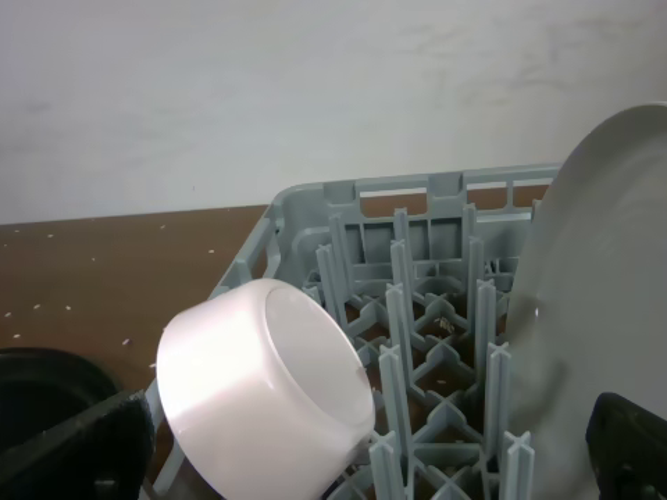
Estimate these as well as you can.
what's the real distance the surface at (x=596, y=338) to the bowl located at (x=259, y=382)
Measure in centimeters. Round it.
My estimate is 17 centimeters.
I need to know: is the bowl located at (x=259, y=382) over 40 centimeters from the camera?
No
Along the viewing direction, how far away is the surface at (x=318, y=418)? Measure in centimeters. Round it.
Somewhere near 20 centimeters.
